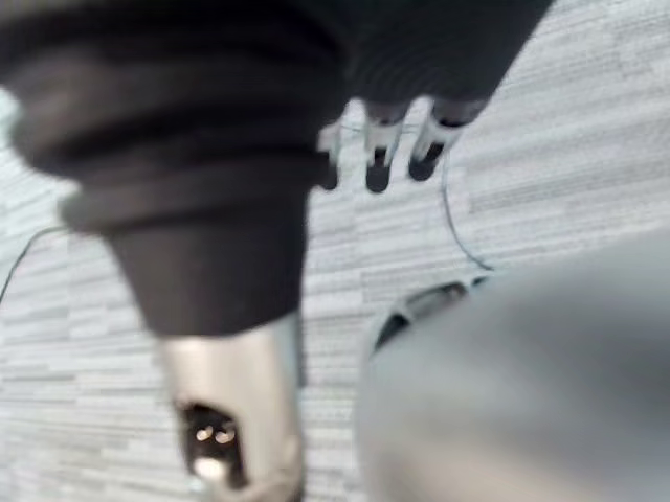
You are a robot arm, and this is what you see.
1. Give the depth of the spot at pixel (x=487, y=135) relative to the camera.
It's about 54.9 cm away.
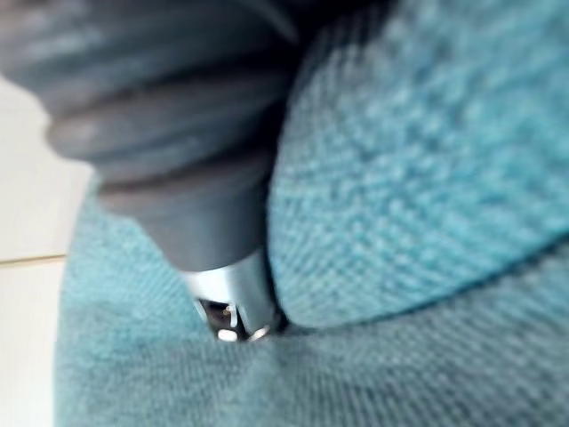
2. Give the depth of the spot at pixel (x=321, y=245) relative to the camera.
It's about 7.2 cm away.
